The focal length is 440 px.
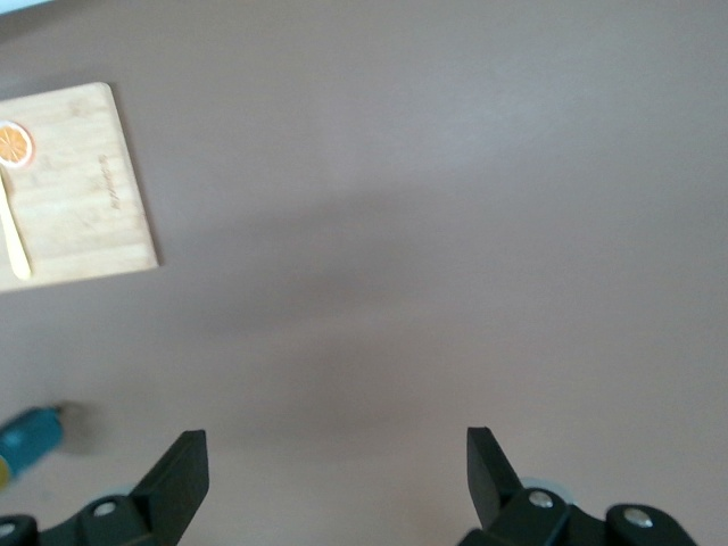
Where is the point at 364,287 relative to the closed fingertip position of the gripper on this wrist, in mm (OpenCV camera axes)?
(8, -43, 418)

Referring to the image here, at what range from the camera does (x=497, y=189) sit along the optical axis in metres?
0.54

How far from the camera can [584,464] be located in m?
0.61

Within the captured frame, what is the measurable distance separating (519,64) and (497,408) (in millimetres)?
439

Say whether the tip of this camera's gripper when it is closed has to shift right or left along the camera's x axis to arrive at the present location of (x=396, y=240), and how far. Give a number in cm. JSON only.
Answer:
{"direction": "right", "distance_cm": 4.8}

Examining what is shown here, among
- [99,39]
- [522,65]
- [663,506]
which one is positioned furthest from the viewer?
[663,506]

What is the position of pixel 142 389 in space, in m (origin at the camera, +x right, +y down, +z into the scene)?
(-0.334, 0.171, 0.652)

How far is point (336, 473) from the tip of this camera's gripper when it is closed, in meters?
0.55

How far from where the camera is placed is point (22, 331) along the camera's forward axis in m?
0.65

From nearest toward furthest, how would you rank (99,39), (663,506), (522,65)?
(522,65) < (99,39) < (663,506)

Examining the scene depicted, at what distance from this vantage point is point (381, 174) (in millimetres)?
545

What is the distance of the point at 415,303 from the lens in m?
0.58

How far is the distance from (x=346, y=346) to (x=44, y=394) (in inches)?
18.83

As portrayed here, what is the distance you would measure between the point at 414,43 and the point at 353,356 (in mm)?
400

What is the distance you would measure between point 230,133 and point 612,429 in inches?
25.25

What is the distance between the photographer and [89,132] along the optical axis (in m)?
0.55

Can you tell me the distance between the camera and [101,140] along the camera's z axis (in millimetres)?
555

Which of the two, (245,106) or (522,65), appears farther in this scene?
(245,106)

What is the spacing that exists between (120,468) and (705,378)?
0.86 m

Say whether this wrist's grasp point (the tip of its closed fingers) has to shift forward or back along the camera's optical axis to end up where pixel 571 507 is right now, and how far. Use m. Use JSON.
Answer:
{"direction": "back", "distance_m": 0.060}

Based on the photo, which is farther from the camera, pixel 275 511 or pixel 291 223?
pixel 275 511

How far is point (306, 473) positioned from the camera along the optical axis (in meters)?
0.66

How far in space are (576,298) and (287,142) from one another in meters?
0.41

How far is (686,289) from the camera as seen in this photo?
21.38 inches

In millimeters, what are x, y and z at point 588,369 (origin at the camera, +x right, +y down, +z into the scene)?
(294, 125, 580)

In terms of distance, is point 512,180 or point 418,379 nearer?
point 512,180

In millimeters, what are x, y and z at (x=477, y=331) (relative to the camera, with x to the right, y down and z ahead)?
(146, 75, 582)
